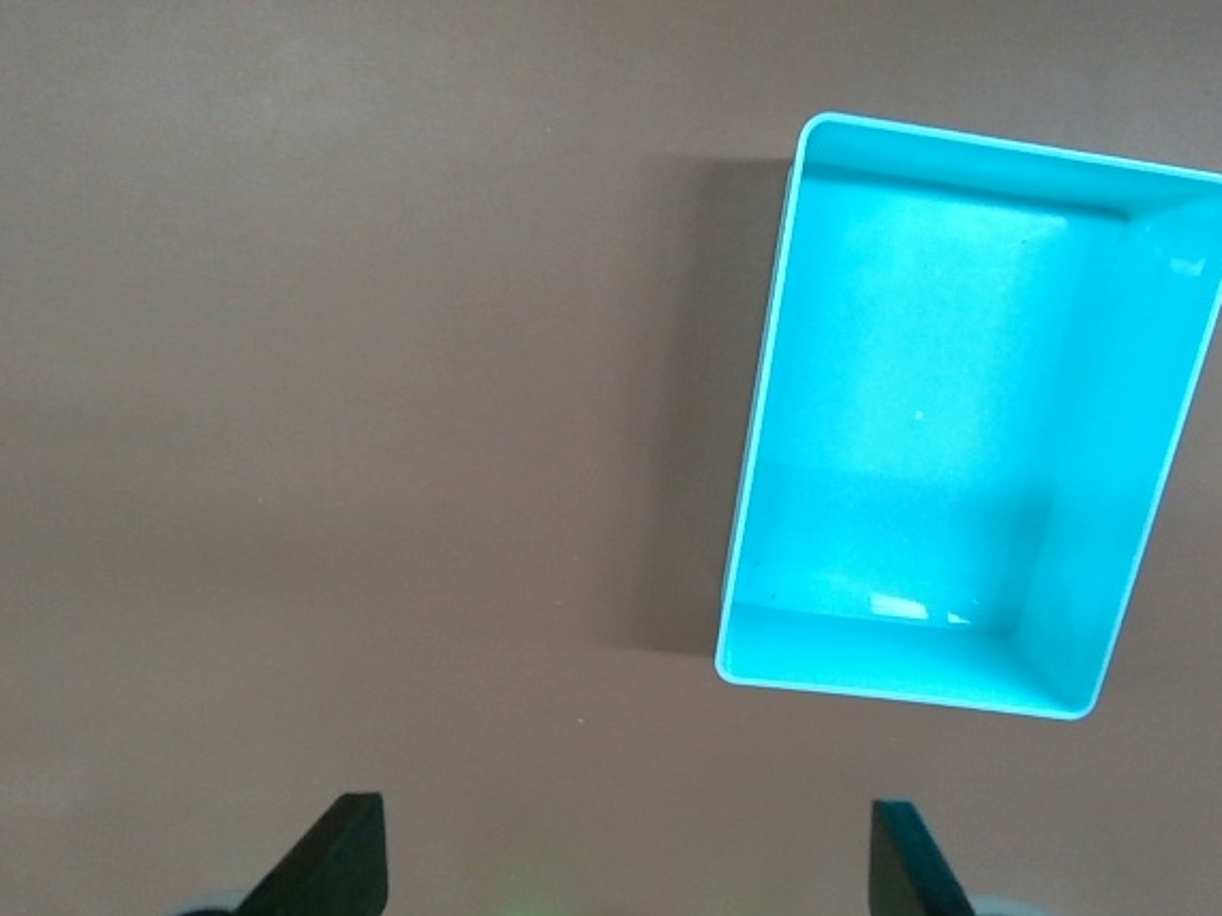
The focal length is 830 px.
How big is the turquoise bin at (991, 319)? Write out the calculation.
True size ≈ 31.8 cm
Opposite edges: (938, 702), (1027, 144)
Size in the image = √((1027 - 938)² + (702 - 144)²) = 565 px
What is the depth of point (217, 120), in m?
0.498
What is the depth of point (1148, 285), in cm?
49.2
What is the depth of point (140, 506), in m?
0.565
